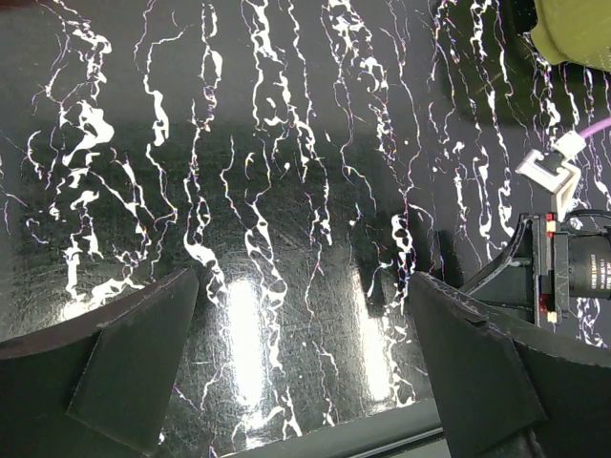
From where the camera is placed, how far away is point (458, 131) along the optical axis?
1.548 feet

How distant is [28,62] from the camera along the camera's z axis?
0.993ft

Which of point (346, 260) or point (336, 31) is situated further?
point (336, 31)

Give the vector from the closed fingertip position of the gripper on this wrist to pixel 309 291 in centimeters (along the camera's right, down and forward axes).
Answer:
(0.5, 3.8, 21.6)

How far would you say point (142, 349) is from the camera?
102mm

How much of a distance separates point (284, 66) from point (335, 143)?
0.097 meters

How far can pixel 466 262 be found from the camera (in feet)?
1.459

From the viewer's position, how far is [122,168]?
31.8cm

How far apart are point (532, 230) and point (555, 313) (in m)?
0.073

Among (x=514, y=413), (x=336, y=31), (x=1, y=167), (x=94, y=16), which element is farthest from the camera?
(x=336, y=31)

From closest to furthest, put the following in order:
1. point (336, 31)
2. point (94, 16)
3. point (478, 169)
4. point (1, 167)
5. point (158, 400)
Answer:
1. point (158, 400)
2. point (1, 167)
3. point (94, 16)
4. point (336, 31)
5. point (478, 169)

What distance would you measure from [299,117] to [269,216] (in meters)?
0.111

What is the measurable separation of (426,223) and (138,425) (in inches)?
15.06

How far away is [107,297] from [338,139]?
0.882 ft

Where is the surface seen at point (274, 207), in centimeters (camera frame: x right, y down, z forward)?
(-3.2, -2.4, 36.4)

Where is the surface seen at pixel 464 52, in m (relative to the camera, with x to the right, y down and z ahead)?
(0.213, -0.243, 0.498)

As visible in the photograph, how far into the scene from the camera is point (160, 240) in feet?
1.051

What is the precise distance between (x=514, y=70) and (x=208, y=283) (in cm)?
51.9

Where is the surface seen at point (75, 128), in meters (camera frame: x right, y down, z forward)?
(-0.193, -0.087, 0.309)

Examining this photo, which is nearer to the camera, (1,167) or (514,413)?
(514,413)

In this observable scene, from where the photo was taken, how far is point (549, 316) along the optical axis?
0.304 metres

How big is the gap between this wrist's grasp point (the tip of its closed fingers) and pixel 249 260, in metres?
0.204

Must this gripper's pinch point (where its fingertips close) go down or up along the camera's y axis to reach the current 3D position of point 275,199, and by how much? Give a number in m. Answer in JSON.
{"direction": "up", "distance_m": 0.051}

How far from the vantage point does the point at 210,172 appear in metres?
0.345

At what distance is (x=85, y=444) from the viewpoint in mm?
78

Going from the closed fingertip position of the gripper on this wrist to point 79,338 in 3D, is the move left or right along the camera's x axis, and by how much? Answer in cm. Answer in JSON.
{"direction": "left", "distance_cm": 4.6}

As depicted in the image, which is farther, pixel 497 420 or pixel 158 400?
pixel 158 400
